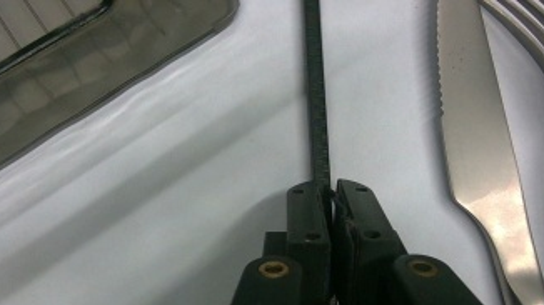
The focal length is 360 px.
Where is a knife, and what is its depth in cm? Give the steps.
Location: (483, 167)
Edge pixels: (448, 175), (515, 159)
Size in the image = sqrt((515 - 448)^2 + (175 - 159)^2) = 69 px
Actual size ≈ 2.2 cm
Depth = focal length * actual size / size in the image = 360 * 2.2 / 69 = 11.5 cm
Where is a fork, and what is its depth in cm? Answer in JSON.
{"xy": [543, 22], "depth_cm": 11.6}
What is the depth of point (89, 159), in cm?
11.5
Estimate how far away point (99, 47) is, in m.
0.099
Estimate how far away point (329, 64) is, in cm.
12.3
